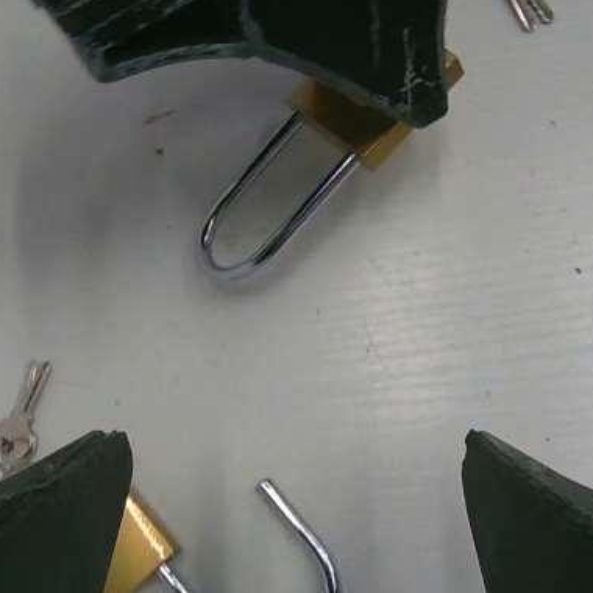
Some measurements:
The distance separating the key near (13, 437) from the fingertips is 6.2 in.
